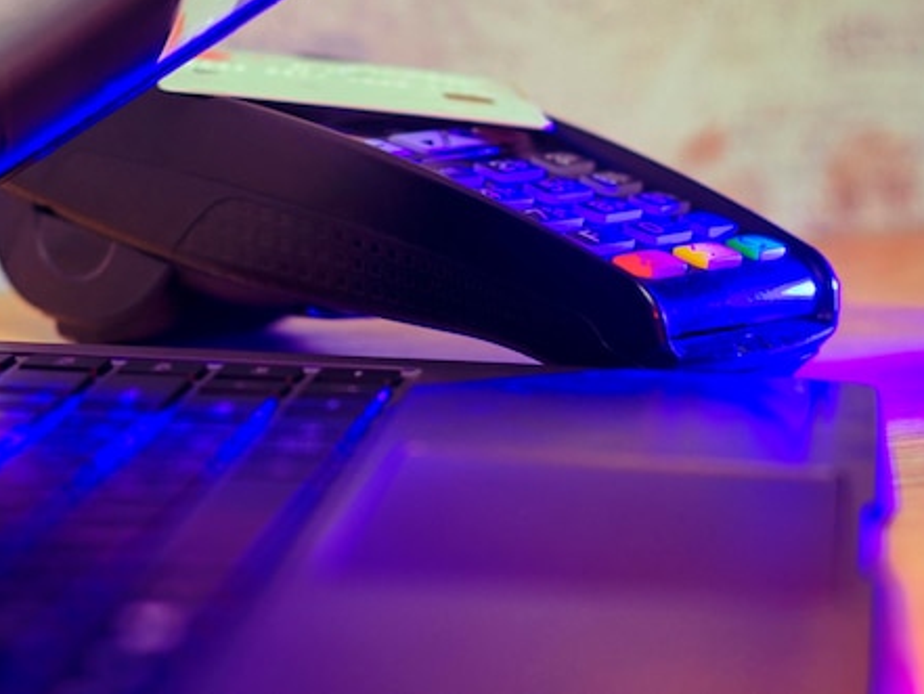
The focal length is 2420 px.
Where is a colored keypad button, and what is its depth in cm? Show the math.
Position in the image: (650, 265)
Edge pixels: (612, 261), (686, 267)
Span in pixels = sqrt((686 - 612)^2 + (267 - 261)^2) = 74 px
True span ≈ 1.4 cm
Depth = focal length * true span / span in pixels = 2420 * 1.4 / 74 = 45.8 cm
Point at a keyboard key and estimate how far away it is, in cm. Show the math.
Position in the image: (443, 145)
Edge pixels: (388, 139), (495, 147)
Span in pixels = sqrt((495 - 388)^2 + (147 - 139)^2) = 107 px
True span ≈ 2.2 cm
Depth = focal length * true span / span in pixels = 2420 * 2.2 / 107 = 49.8 cm
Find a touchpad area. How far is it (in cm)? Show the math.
Position in the image: (596, 523)
Edge pixels: (348, 518), (851, 539)
Span in pixels = sqrt((851 - 348)^2 + (539 - 518)^2) = 503 px
True span ≈ 7.2 cm
Depth = focal length * true span / span in pixels = 2420 * 7.2 / 503 = 34.6 cm
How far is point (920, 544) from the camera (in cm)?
37.7
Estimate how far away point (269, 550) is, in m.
0.332
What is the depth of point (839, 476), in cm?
36.1
